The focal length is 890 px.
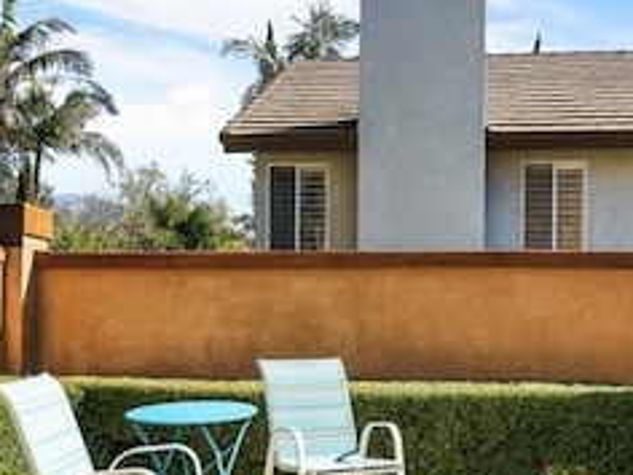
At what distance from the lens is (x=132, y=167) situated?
34.8m

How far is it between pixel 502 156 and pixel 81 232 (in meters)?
20.8

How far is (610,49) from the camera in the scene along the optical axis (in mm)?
14559

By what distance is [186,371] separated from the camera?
7.56m

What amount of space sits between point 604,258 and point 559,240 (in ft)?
14.3

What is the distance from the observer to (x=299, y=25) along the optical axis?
1445 inches

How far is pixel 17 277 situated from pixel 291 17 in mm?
30692

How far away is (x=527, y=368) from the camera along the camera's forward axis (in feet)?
23.2

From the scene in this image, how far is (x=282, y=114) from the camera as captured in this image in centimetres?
1263

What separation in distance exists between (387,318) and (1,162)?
25.1 meters

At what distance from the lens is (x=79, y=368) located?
768 centimetres

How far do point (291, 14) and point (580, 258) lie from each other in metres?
31.3

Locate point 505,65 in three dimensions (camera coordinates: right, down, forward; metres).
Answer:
(2.95, -2.61, 13.94)

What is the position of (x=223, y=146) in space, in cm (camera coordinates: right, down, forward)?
(-121, -118, 1228)

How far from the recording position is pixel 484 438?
6.28 metres

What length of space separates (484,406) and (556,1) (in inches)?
390

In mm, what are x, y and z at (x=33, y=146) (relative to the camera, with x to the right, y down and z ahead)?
(-8981, -2800, 29809)

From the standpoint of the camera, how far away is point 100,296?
25.3ft
